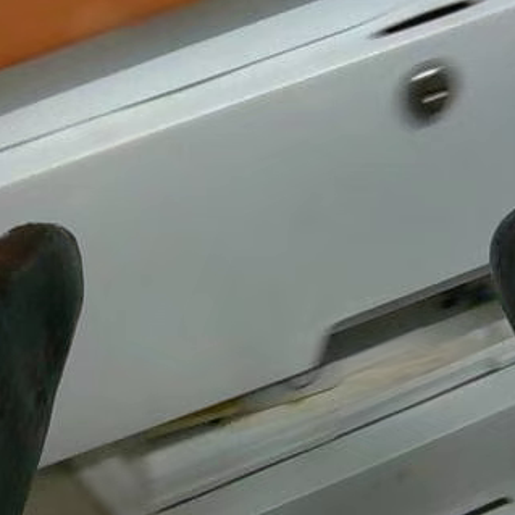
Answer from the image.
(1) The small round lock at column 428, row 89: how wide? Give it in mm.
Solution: Best guess: 19 mm.
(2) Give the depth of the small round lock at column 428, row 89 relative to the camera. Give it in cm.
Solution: 23.0 cm, roughly.
